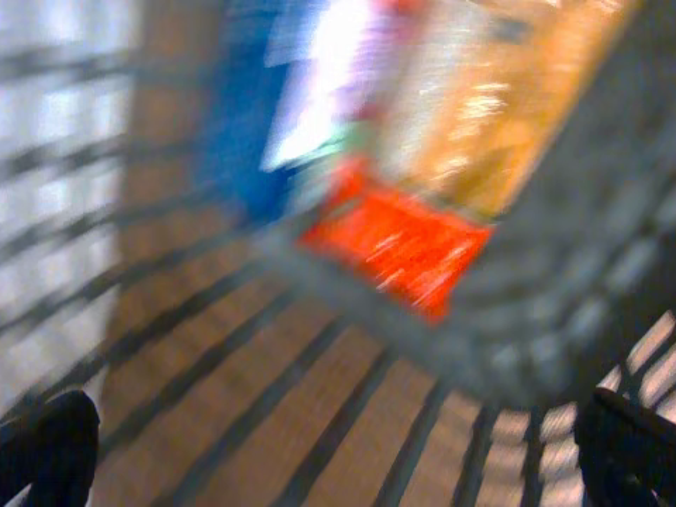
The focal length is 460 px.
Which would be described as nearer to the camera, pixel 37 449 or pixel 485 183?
pixel 37 449

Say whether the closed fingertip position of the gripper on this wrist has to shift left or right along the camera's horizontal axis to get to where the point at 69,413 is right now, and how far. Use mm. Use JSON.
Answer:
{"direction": "left", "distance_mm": 51}

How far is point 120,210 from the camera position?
8.92 inches

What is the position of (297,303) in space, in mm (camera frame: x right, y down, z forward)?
(-24, 30, 275)

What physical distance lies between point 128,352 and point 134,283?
0.036 metres

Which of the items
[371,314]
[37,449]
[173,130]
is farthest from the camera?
[371,314]

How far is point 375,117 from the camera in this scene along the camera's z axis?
21.4 centimetres

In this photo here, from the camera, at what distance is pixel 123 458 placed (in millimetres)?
177

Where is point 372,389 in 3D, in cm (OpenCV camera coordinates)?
(1.9, 7.3, 24.5)

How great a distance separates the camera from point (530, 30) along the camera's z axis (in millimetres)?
181

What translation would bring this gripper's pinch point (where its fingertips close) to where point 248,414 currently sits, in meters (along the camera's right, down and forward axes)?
(-0.043, 0.039, 0.113)

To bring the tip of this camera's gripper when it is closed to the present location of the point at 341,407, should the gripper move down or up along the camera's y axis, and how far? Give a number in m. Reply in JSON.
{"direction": "down", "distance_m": 0.043}

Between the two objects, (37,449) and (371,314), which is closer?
(37,449)

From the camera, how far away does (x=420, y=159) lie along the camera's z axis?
0.213 metres

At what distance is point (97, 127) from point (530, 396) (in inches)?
9.94

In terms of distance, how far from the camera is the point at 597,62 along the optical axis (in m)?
0.200

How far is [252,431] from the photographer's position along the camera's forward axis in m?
0.203

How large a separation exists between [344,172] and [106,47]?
0.113 meters

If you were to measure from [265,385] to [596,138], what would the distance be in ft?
0.646

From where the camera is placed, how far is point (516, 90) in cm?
19.0

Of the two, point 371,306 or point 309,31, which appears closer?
point 309,31

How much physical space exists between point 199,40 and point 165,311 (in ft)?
0.429

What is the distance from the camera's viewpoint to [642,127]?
200 millimetres

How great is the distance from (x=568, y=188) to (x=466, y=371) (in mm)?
117

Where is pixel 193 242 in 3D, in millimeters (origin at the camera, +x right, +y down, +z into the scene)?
(-81, -6, 262)

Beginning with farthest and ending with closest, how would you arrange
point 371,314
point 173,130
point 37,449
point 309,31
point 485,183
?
point 371,314, point 173,130, point 485,183, point 309,31, point 37,449

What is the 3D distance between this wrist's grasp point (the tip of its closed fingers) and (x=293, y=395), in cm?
13.7
